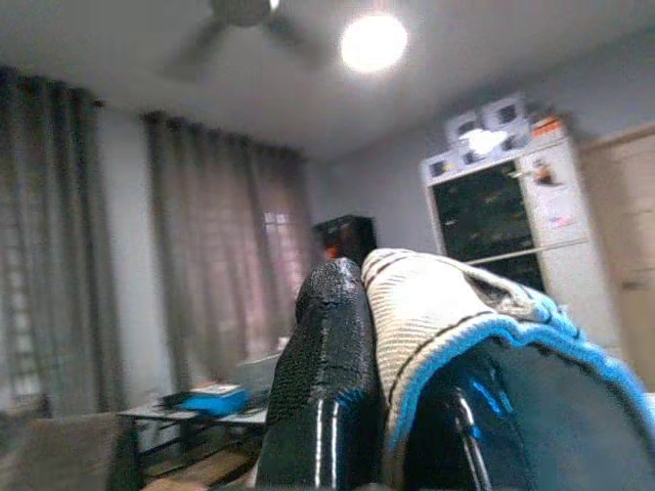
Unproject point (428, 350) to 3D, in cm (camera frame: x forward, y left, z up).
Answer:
(5.6, -1.3, -1.4)

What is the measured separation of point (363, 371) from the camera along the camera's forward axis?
60mm

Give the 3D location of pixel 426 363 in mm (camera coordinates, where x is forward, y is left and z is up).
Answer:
(56, -12, -16)

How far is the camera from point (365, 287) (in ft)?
0.260

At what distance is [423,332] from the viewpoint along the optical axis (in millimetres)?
61

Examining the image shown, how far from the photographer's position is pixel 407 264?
81 millimetres

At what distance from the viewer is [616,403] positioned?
0.078 m

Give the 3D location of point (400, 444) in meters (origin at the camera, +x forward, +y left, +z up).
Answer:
(0.056, -0.009, -0.027)

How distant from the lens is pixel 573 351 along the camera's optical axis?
7.4cm

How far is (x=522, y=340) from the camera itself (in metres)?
0.071

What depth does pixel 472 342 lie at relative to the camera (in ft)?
0.199

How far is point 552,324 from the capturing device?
0.239ft
